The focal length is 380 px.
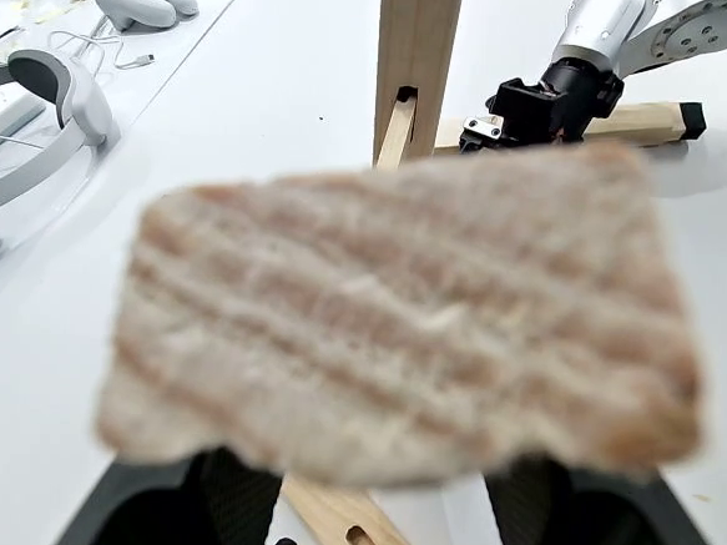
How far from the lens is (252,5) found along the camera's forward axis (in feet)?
1.947

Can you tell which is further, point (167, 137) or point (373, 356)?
point (167, 137)

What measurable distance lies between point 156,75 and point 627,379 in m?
0.646

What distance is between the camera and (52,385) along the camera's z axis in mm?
316

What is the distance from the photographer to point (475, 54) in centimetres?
44.5

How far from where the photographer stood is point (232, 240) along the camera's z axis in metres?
0.065

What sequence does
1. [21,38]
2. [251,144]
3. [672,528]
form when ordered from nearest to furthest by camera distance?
[672,528]
[251,144]
[21,38]

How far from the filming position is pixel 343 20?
52.8cm

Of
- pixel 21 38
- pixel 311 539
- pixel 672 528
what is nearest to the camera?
pixel 672 528

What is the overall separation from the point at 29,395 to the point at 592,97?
1.614ft

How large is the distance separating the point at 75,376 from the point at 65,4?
76.8cm

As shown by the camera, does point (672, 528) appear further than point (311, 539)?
No

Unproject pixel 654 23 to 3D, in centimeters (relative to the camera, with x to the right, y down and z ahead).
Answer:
(19.0, -16.3, 25.1)

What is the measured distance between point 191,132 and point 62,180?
0.516 feet

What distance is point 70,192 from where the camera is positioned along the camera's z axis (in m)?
0.443

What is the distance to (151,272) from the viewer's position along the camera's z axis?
67mm

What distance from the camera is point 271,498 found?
8.1cm

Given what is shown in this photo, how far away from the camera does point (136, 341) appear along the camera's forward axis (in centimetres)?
6.1

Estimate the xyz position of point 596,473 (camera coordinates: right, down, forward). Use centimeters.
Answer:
(3.1, 2.6, 4.7)

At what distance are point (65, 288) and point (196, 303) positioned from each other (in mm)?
400

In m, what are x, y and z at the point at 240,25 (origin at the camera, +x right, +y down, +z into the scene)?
(-0.173, -0.346, 0.569)

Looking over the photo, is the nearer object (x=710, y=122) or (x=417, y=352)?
(x=417, y=352)

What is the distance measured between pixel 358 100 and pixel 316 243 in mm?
420
